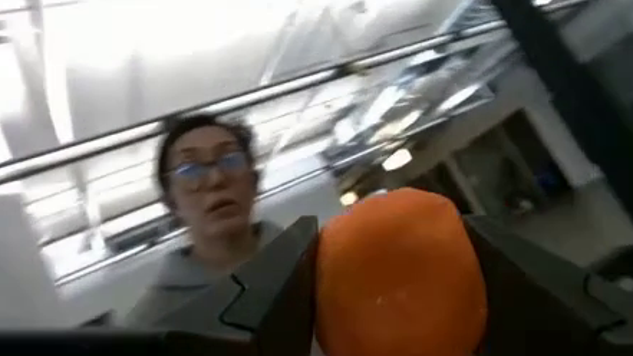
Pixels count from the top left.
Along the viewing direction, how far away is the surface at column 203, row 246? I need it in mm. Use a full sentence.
The z-distance from the camera to the surface at column 203, row 246 is 682 millimetres.
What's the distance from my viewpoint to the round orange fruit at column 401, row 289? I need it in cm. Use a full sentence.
The depth of the round orange fruit at column 401, row 289 is 8.9 centimetres.
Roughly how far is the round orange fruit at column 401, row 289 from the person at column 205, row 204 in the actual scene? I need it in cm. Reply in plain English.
Straight-line distance, the round orange fruit at column 401, row 289 to the person at column 205, row 204: 60.5 centimetres.
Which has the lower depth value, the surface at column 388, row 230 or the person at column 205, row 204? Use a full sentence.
Between the surface at column 388, row 230 and the person at column 205, row 204, the one more in the foreground is the surface at column 388, row 230.
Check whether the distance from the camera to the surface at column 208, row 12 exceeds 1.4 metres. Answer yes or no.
yes
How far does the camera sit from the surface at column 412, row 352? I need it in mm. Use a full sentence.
The distance from the camera to the surface at column 412, row 352 is 89 millimetres.
